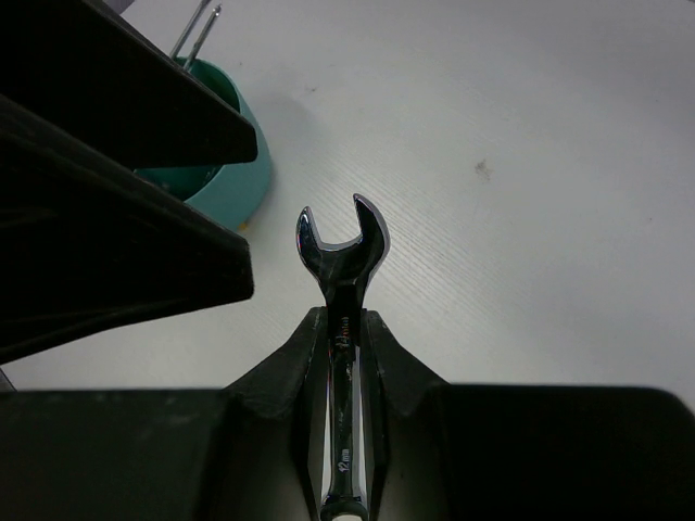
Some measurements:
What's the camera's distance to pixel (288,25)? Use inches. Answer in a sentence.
Measured from the camera, pixel (288,25) is 18.8 inches away.

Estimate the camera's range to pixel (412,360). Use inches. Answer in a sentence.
From the look of it, pixel (412,360) is 3.7 inches from the camera.

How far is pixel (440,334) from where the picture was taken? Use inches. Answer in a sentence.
The camera sees pixel (440,334) at a depth of 13.8 inches.

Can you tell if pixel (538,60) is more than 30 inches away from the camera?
No

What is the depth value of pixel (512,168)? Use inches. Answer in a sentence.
The picture puts pixel (512,168) at a depth of 15.0 inches.

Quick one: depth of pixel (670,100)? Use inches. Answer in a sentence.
Measured from the camera, pixel (670,100) is 14.8 inches away.

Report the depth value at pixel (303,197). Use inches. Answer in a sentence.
Pixel (303,197) is at a depth of 16.1 inches.

